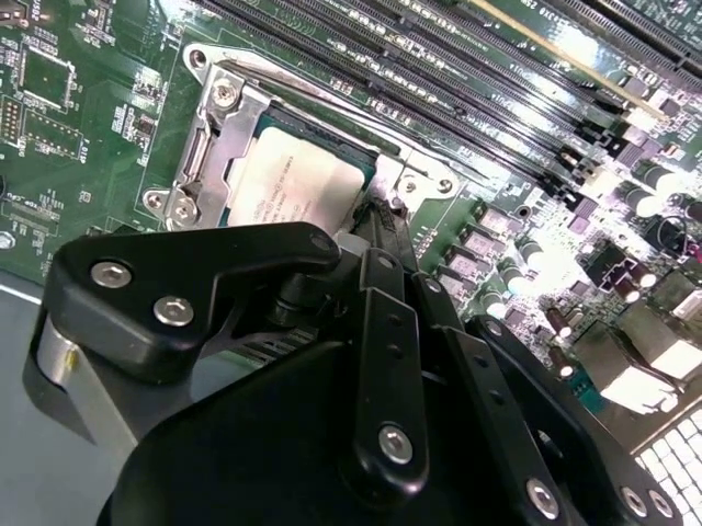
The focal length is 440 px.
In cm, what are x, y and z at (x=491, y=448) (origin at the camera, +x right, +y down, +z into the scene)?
(2.4, 3.2, 7.3)

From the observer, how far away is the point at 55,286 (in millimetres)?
70

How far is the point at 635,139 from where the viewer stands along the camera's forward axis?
0.461 feet

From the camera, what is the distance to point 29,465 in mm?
241

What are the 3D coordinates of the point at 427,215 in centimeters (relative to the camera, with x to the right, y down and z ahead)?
(3.0, -1.7, 16.6)

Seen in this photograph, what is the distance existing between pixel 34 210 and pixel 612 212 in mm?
225

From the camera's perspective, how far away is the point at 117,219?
17.2 cm

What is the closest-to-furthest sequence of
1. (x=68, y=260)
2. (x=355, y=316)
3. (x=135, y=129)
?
1. (x=68, y=260)
2. (x=355, y=316)
3. (x=135, y=129)

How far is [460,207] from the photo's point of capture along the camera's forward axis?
16.4cm

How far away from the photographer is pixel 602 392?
167mm

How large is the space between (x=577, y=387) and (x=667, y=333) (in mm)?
52

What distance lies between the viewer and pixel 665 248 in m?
0.154

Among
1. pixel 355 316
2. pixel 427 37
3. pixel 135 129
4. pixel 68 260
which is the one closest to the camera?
pixel 68 260

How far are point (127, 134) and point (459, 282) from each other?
0.445 feet

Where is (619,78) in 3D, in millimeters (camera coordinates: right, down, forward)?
(87, -59, 139)

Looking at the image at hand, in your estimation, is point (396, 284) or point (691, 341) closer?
point (396, 284)

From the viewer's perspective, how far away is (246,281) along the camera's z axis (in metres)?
0.095

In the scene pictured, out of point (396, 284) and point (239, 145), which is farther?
point (239, 145)

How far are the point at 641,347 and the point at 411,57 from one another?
0.140m

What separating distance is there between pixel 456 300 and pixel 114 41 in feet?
0.517

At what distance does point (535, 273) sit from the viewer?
17.6cm

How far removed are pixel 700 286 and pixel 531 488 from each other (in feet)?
0.466
